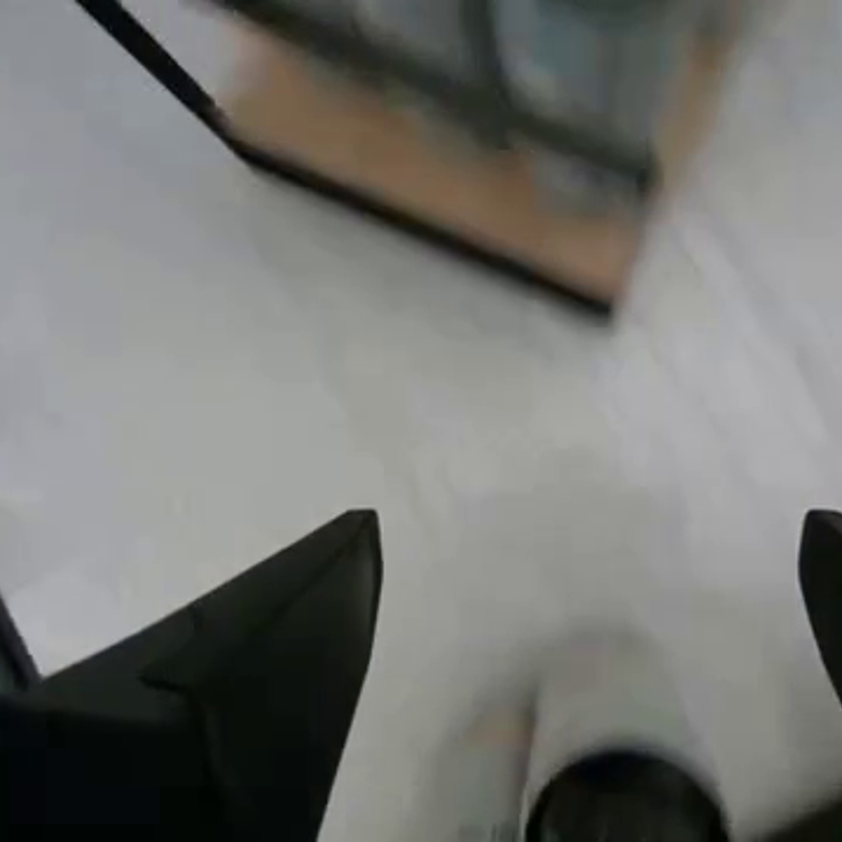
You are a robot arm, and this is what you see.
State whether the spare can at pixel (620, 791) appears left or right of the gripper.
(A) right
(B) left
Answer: A
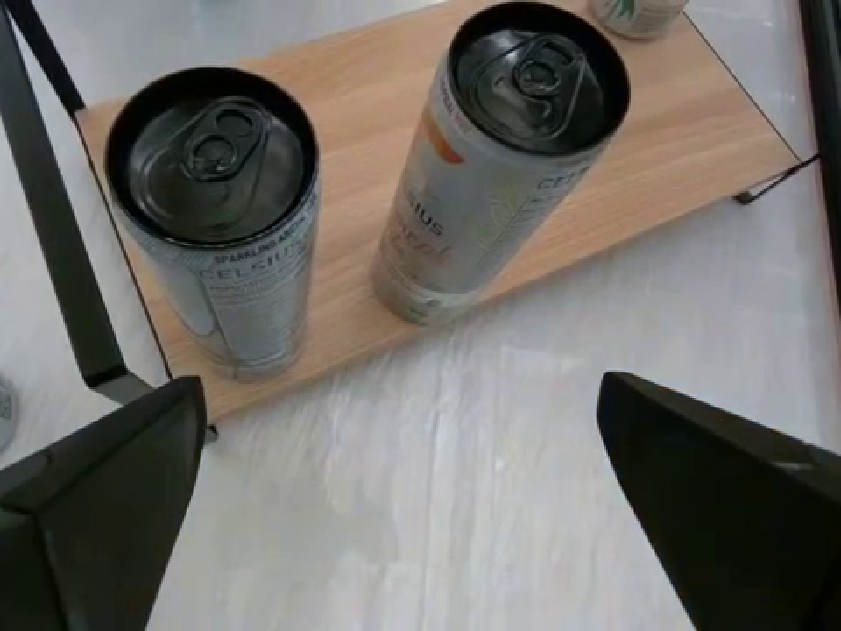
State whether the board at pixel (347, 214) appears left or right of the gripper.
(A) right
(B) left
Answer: B
